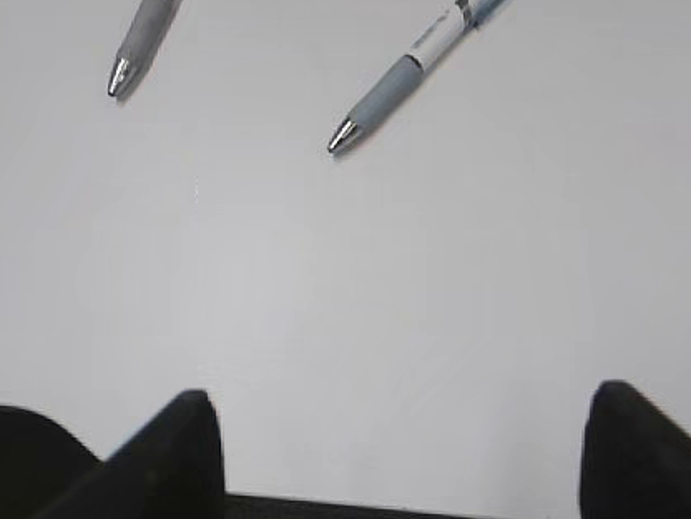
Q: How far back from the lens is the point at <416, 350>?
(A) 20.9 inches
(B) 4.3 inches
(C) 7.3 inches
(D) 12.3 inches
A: (D)
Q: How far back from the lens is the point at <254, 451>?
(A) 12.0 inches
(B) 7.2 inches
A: (A)
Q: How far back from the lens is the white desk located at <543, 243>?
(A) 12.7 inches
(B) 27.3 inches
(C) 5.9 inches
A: (A)
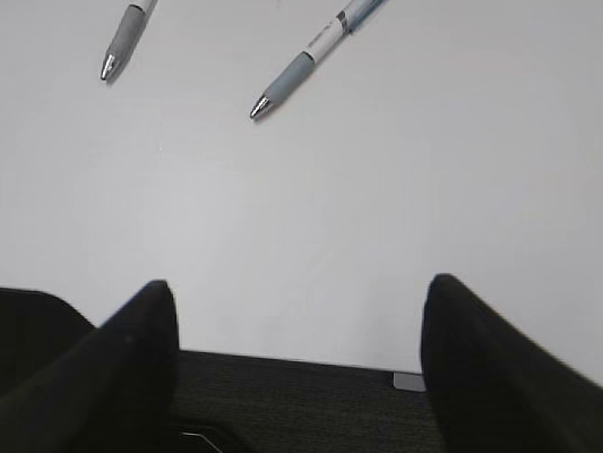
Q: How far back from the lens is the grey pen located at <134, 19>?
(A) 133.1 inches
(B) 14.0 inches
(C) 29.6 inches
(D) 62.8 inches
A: (B)
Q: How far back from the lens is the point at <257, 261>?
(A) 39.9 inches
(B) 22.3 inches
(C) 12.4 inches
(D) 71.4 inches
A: (C)
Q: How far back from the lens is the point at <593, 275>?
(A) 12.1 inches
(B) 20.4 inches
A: (A)
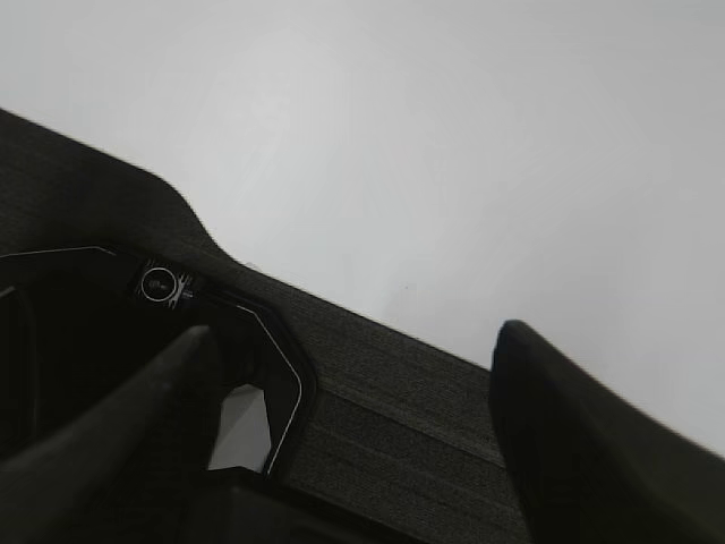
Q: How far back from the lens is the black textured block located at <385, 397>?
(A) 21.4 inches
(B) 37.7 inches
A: (B)
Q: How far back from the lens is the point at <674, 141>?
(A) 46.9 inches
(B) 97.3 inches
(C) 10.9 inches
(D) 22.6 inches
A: (C)
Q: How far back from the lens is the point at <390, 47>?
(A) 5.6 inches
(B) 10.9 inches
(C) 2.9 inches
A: (B)
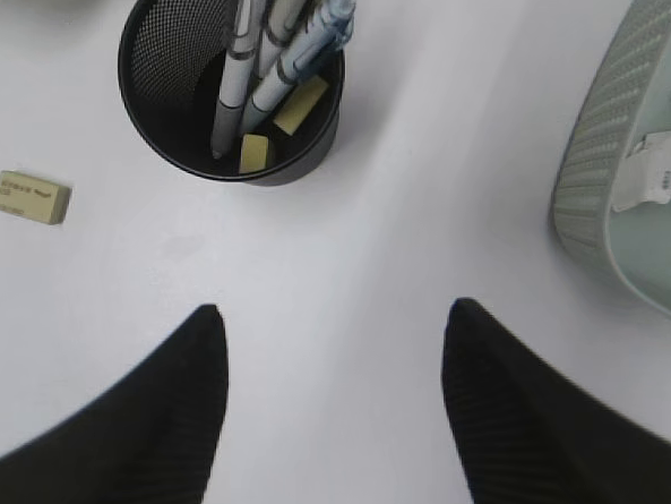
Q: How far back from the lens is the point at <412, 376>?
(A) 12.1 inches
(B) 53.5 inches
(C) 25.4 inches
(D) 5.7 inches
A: (A)
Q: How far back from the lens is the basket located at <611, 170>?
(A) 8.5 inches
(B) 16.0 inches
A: (A)
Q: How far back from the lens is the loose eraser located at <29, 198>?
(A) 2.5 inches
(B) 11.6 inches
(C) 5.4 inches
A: (B)
